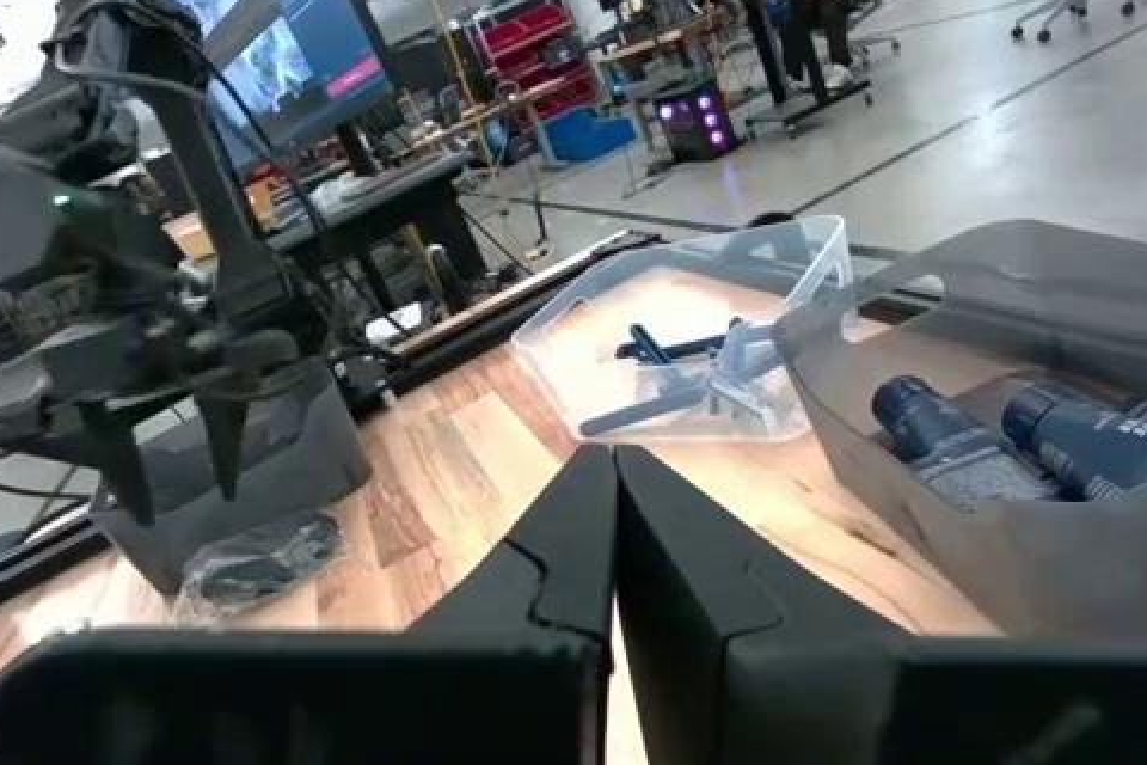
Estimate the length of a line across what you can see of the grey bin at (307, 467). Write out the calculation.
Actual size: about 18.8 cm
Opposite edges: (112, 544), (347, 411)
Size in pixels = sqrt((347 - 112)^2 + (544 - 411)^2) = 270 px
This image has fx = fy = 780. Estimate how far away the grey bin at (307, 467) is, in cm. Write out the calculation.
Depth = focal length * actual size / size in pixels = 780 * 18.8 / 270 = 54.3 cm
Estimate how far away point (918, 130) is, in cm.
285.0
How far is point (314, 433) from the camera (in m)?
0.591
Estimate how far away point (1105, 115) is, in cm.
248.9
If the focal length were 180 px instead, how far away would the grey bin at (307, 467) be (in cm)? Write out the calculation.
Depth = focal length * actual size / size in pixels = 180 * 18.8 / 270 = 12.5 cm
